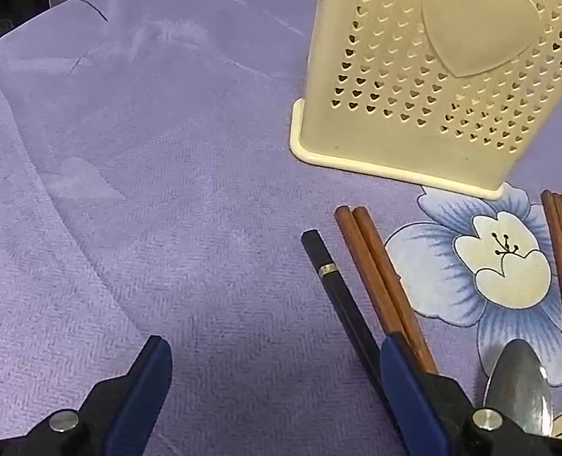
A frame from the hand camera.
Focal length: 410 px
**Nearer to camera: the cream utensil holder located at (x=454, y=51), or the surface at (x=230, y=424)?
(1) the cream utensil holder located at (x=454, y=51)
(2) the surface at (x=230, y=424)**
2

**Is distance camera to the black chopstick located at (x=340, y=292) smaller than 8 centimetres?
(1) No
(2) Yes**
1

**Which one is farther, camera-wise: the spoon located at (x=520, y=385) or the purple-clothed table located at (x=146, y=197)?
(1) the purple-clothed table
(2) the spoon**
1

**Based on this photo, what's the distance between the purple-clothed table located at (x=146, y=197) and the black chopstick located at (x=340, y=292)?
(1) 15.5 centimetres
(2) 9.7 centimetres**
2

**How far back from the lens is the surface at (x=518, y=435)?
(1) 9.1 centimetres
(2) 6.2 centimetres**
2

